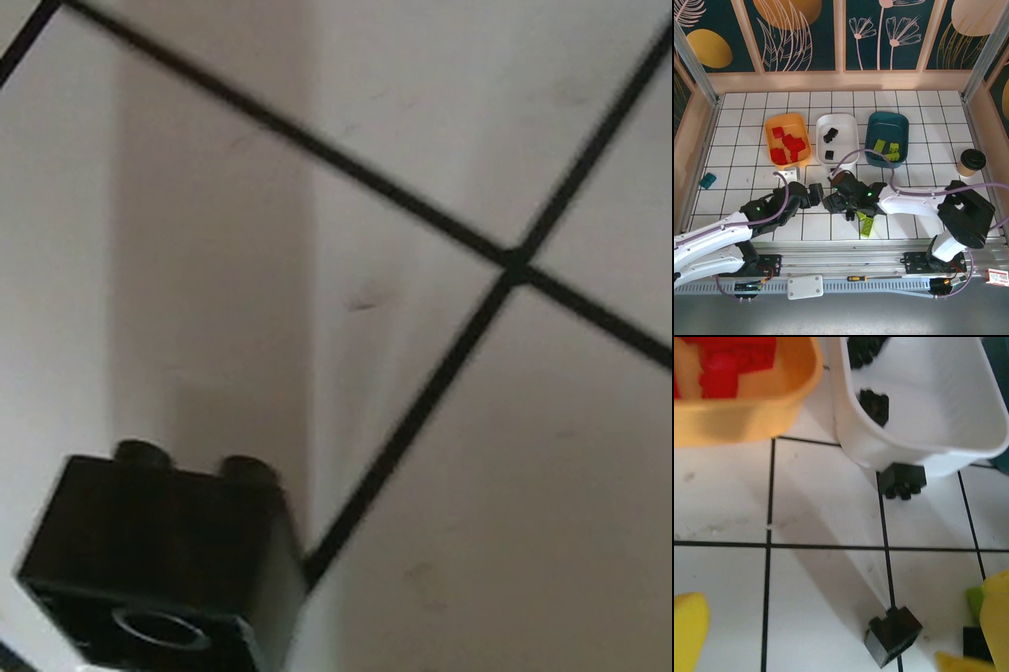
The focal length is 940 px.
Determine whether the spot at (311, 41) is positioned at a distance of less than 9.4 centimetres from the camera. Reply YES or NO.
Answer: NO
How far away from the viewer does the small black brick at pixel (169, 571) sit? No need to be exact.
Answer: 12 centimetres
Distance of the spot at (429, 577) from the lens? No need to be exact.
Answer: 14 centimetres
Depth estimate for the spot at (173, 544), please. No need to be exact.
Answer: 12 centimetres
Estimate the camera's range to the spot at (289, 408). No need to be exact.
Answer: 15 centimetres
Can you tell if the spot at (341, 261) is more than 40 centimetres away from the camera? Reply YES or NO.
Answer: NO
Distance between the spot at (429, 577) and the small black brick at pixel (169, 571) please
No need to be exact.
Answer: 5 centimetres
